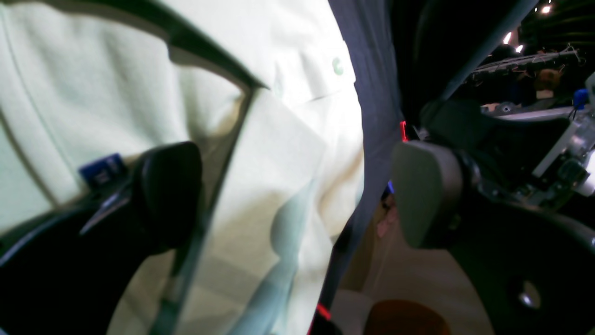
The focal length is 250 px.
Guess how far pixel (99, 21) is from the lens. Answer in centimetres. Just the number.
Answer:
8.2
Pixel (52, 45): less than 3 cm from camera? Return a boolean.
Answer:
false
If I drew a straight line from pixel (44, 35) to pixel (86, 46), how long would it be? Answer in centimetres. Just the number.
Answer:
1.0
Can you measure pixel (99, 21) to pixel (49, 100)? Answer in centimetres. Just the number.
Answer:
3.1
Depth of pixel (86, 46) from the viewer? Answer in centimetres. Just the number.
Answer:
8.0
